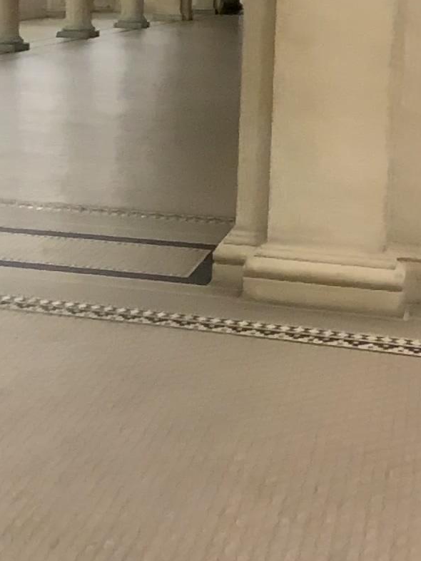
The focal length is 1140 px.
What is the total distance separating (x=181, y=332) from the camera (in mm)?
4882

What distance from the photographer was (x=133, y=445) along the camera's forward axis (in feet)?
12.3

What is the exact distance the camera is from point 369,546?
127 inches

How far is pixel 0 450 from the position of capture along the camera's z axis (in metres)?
3.65

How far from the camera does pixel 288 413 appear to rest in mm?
4062
